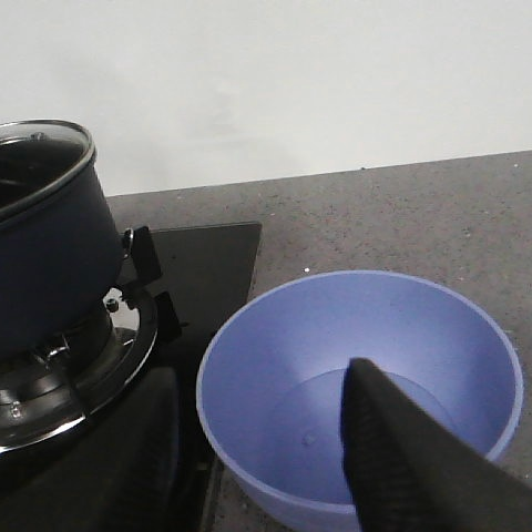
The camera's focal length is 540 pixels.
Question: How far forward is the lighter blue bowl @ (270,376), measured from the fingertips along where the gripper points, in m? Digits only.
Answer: 0.180

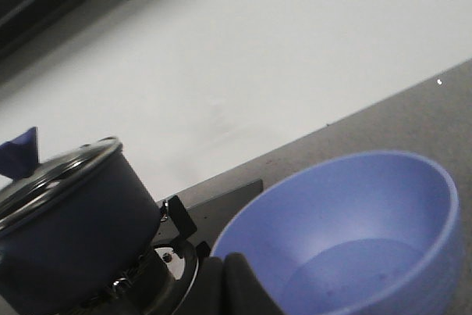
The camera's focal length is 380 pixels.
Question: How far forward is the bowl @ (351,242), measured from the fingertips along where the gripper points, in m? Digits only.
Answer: 0.156

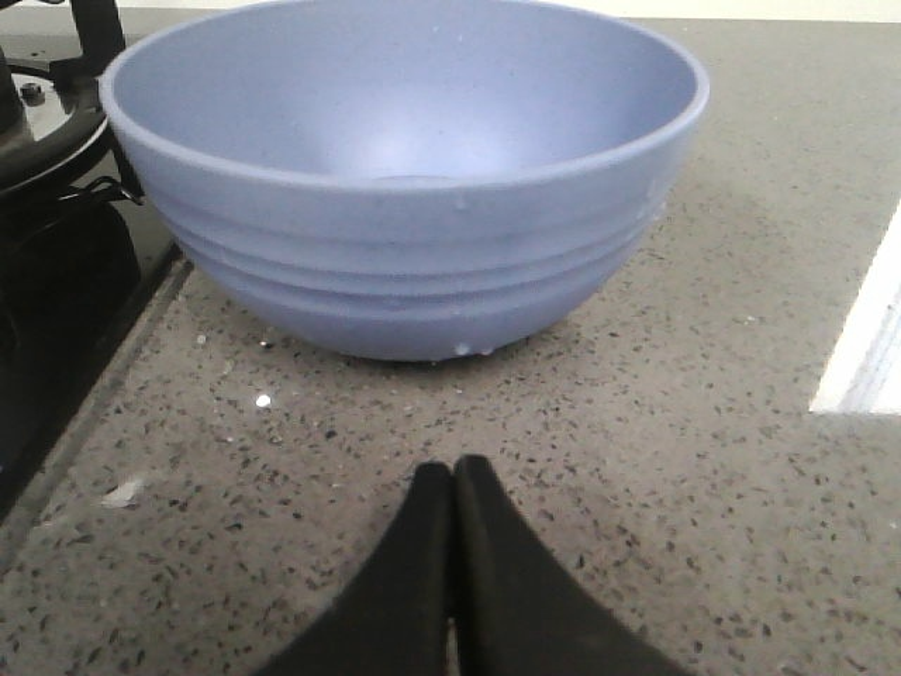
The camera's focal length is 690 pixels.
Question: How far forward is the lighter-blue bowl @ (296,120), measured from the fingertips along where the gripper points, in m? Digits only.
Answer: 0.155

